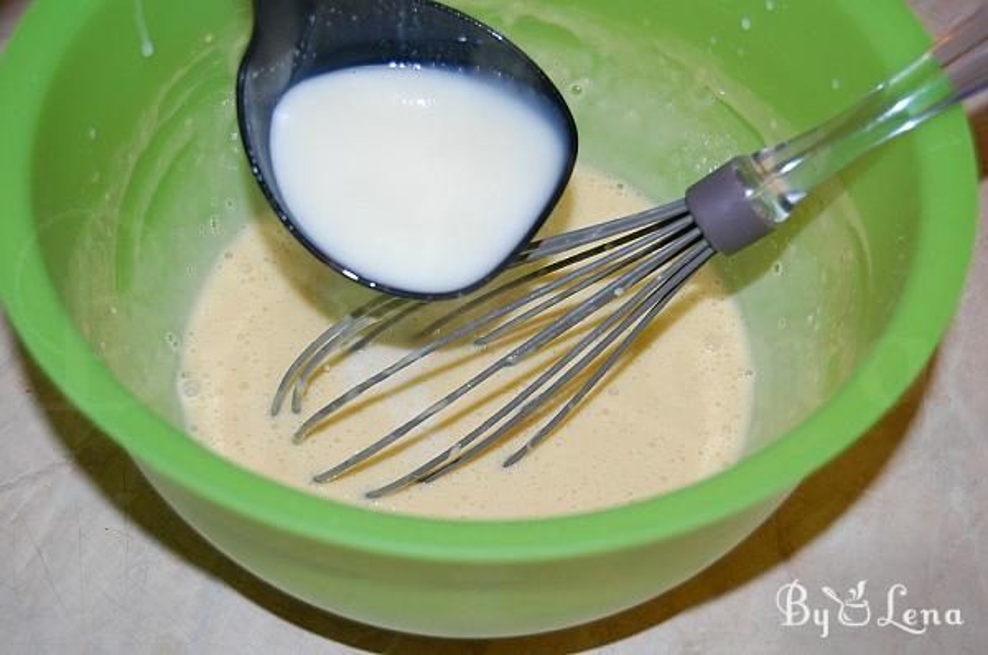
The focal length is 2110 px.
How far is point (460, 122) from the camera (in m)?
0.56
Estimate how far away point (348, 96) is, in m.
0.56
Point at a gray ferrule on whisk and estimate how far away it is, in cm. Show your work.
Location: (727, 209)
Endpoints: (710, 173), (743, 247)
Size in pixels = sqrt((743 - 710)^2 + (247 - 173)^2) = 81 px
Real size ≈ 2.0 cm
Distance = focal length * real size / size in pixels = 2110 * 2.0 / 81 = 52.1 cm
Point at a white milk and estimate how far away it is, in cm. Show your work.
Location: (414, 171)
Endpoints: (272, 155), (552, 188)
Size in pixels = sqrt((552 - 272)^2 + (188 - 155)^2) = 282 px
Real size ≈ 7.4 cm
Distance = focal length * real size / size in pixels = 2110 * 7.4 / 282 = 55.4 cm
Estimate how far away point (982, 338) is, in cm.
59.9
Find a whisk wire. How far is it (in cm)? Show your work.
Location: (522, 351)
Endpoints: (315, 479), (697, 232)
Size in pixels = sqrt((697 - 315)^2 + (479 - 232)^2) = 455 px
Real size ≈ 11.3 cm
Distance = focal length * real size / size in pixels = 2110 * 11.3 / 455 = 52.4 cm
